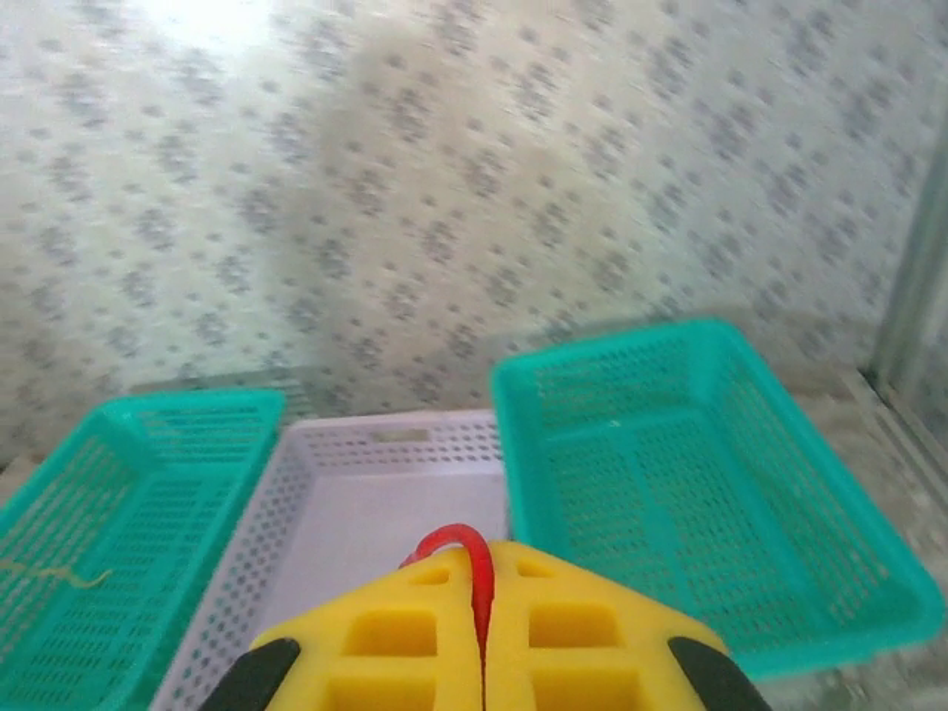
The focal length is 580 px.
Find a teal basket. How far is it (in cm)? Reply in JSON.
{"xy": [670, 470], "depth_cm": 59.9}
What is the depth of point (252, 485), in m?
0.57
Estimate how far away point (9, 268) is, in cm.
63.4
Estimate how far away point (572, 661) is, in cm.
6.0
